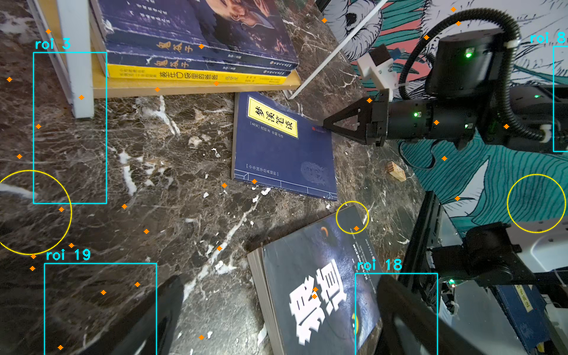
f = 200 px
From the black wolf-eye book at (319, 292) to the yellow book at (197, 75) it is 26.0 cm.
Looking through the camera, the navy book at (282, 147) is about 29.6 cm away.
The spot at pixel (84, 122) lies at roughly 17.2 cm from the camera.
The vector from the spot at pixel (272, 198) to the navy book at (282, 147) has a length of 7.6 cm.
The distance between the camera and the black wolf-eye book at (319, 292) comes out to 23.1 cm.
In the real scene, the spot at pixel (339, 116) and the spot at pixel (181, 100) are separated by 25.0 cm, point to point.
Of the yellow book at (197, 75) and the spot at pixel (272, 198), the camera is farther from the spot at pixel (272, 198).
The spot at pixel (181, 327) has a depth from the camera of 16.0 cm.
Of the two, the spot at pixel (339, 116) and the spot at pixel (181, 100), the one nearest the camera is the spot at pixel (181, 100).
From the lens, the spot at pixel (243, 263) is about 20.9 cm away.
